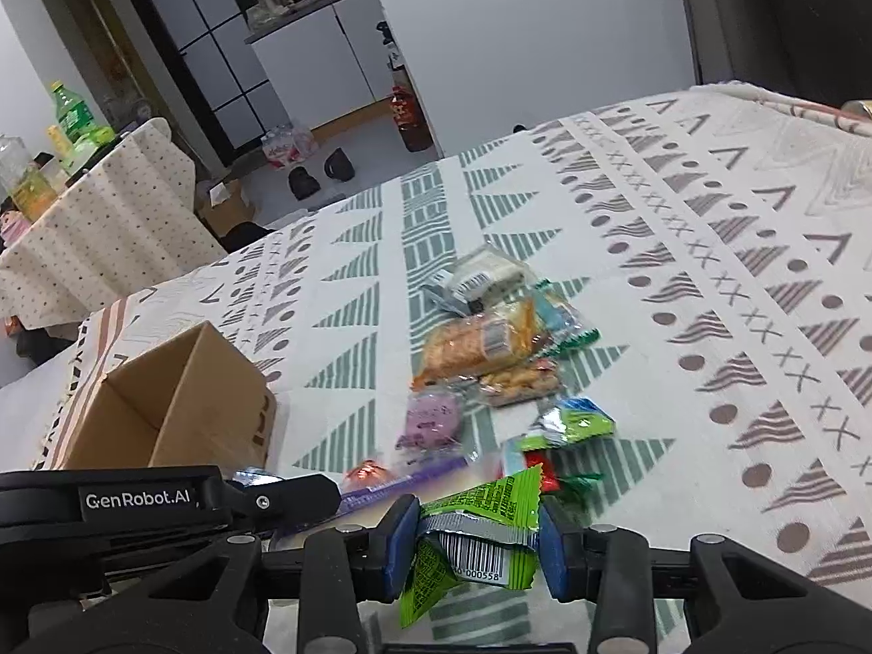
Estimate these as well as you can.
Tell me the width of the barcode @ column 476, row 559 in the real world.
A gripper closing on the barcode @ column 476, row 559 needs an opening of about 1.6 centimetres.
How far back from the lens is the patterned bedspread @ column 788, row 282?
From where the picture was taken, the patterned bedspread is about 31.1 centimetres away.
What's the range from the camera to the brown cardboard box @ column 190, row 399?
The distance between the lens and the brown cardboard box @ column 190, row 399 is 29.3 centimetres.
